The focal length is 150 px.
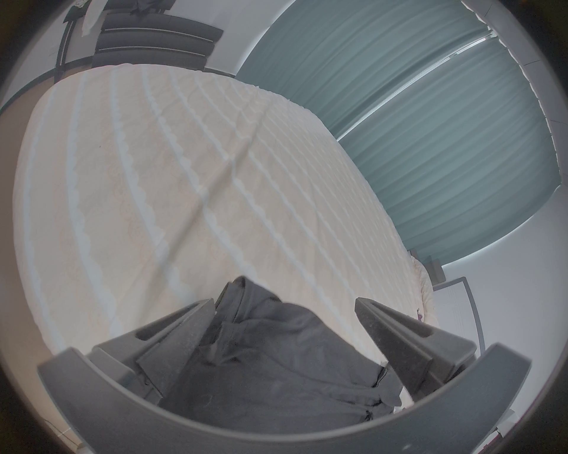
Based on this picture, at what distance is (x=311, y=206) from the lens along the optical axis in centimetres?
36.1

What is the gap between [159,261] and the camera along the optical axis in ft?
0.409

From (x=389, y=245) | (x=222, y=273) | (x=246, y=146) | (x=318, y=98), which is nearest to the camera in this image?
(x=222, y=273)

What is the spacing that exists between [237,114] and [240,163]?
194 mm

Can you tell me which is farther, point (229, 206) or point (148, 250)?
point (229, 206)

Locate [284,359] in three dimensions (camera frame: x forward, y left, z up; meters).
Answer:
(0.152, -0.001, -0.164)

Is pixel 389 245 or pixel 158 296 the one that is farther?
pixel 389 245

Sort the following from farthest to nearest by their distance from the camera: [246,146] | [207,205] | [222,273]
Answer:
[246,146], [207,205], [222,273]

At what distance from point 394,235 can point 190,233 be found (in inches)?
46.28

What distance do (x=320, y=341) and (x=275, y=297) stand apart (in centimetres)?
11.0

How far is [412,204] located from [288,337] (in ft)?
5.605

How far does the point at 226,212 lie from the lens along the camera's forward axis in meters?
0.207

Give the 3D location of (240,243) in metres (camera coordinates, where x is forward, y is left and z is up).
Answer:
(0.201, 0.059, -0.022)

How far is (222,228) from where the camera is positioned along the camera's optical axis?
19.2 centimetres

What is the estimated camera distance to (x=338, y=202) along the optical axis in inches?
19.02

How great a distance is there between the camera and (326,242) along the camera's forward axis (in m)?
0.336

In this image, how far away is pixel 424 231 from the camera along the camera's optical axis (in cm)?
127.7

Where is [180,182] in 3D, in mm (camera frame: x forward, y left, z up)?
(176, 138, 60)

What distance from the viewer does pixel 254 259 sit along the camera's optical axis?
0.668 ft

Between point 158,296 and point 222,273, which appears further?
point 222,273

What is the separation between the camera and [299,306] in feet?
0.667

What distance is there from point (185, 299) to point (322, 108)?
177.4cm

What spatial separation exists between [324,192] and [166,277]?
0.433 m
